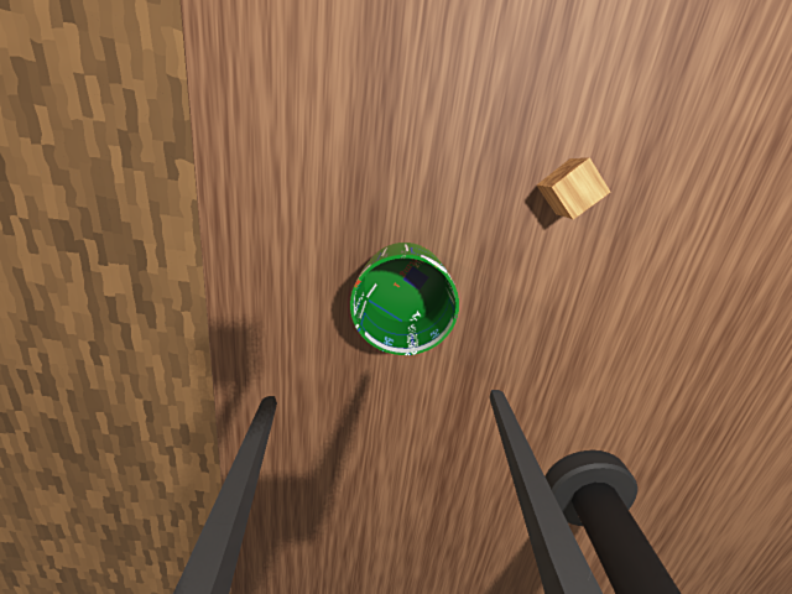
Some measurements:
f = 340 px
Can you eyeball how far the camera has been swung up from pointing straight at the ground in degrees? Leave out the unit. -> 21
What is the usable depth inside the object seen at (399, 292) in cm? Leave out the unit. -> 4.9
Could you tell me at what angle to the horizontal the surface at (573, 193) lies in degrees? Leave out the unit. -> 0
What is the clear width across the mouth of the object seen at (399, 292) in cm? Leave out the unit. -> 7.3
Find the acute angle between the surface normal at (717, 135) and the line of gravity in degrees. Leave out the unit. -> 0
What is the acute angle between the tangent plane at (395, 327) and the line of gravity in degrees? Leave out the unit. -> 5
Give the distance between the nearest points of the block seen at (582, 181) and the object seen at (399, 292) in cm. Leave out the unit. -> 9.2
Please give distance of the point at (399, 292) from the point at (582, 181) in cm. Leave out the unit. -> 15.7
